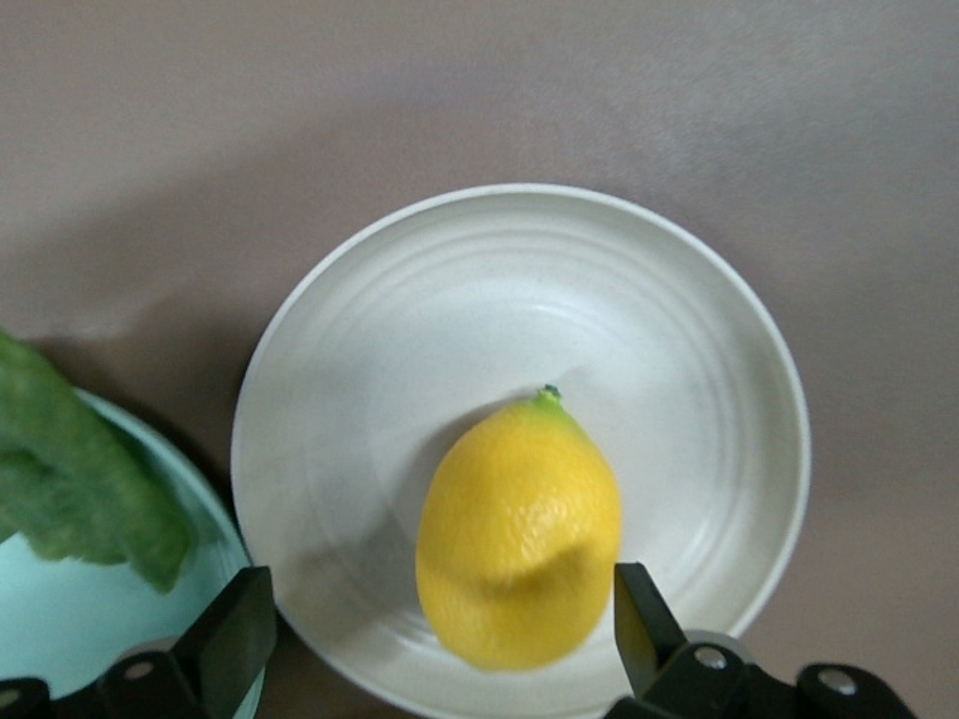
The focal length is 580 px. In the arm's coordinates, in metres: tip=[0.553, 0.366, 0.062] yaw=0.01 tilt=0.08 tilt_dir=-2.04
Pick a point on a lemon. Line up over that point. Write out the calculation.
Lemon: pixel (520, 525)
Going straight down, the gripper lands at: (445, 571)
Offset right in the image ≈ 0.021 m
Offset up in the image ≈ 0.015 m
Image right, in the arm's axes = (cos(yaw), sin(yaw)) = (cos(0.01), sin(0.01)) = (1.000, 0.010)
Image up, in the arm's axes = (-sin(yaw), cos(yaw)) = (-0.010, 1.000)
Move = offset right * image right + offset up * image up = 0.021 * (1.000, 0.010) + 0.015 * (-0.010, 1.000) = (0.021, 0.015) m
Goal = tip + move = (0.553, 0.366) + (0.021, 0.015) = (0.574, 0.381) m
Length of the move = sqrt(0.021^2 + 0.015^2) = 0.026 m
Lined up to begin with (within 0.02 m)? 0.026 >= 0.02, so no
